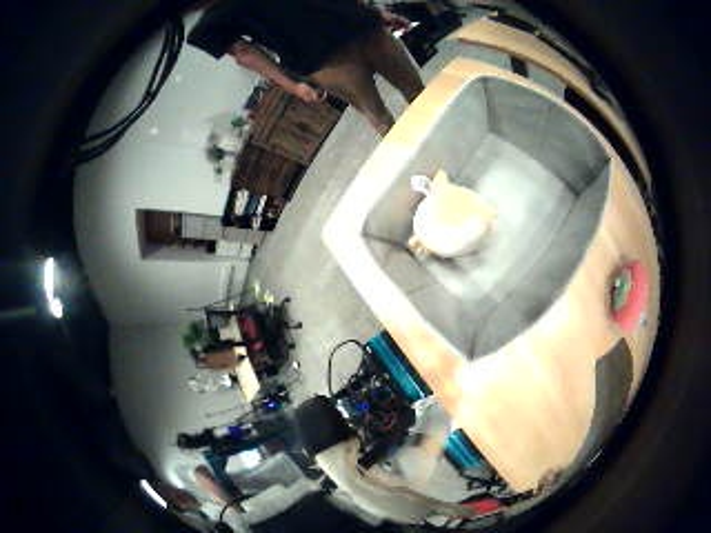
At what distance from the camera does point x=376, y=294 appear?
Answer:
approximately 0.404 metres
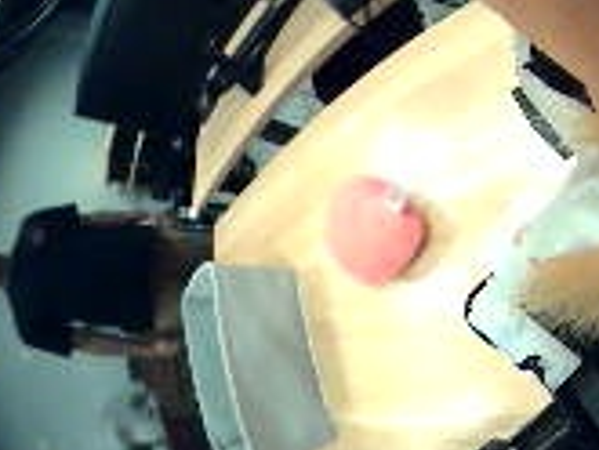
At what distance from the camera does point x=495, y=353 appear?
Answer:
approximately 0.213 metres
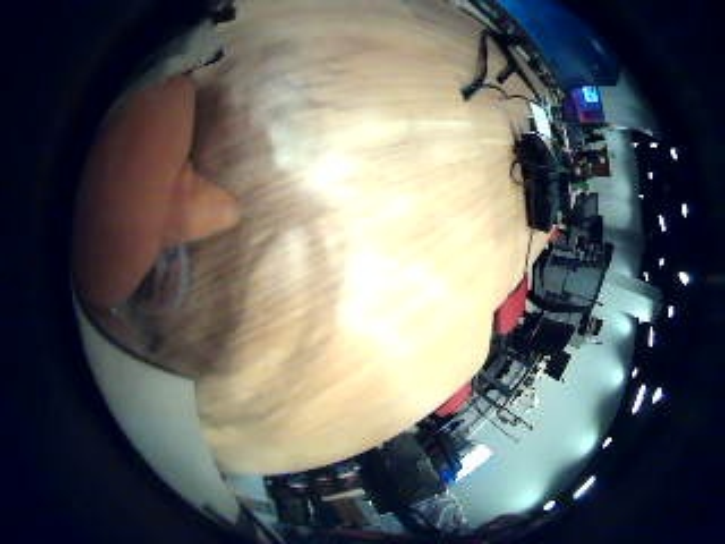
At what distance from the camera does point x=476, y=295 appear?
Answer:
approximately 0.147 metres
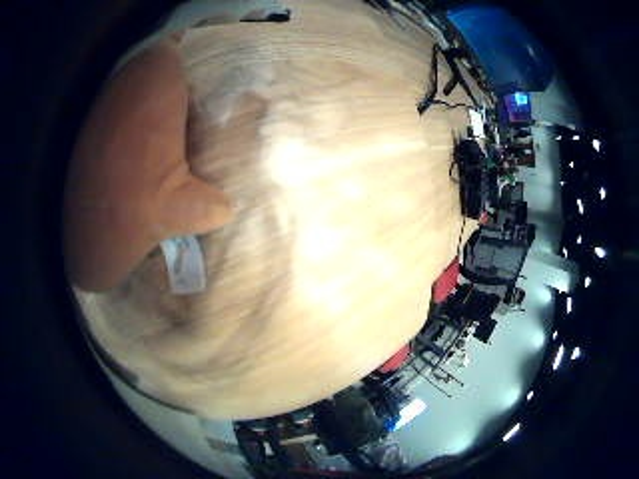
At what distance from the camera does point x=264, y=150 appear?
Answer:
approximately 0.075 metres
